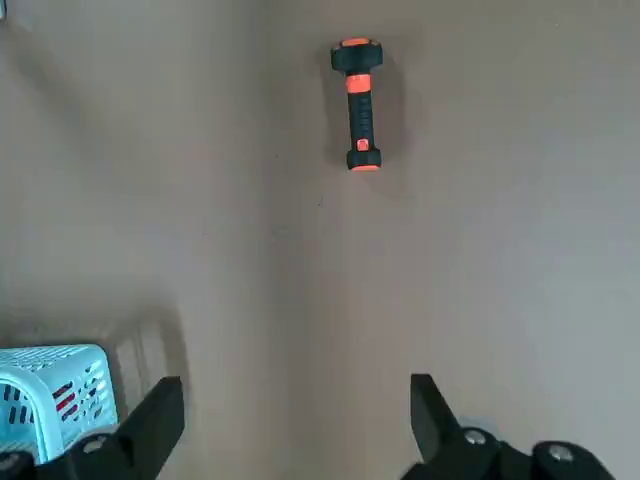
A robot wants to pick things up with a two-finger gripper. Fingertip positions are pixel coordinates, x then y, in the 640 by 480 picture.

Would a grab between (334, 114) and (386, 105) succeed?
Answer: Yes

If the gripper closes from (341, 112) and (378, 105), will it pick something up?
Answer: Yes

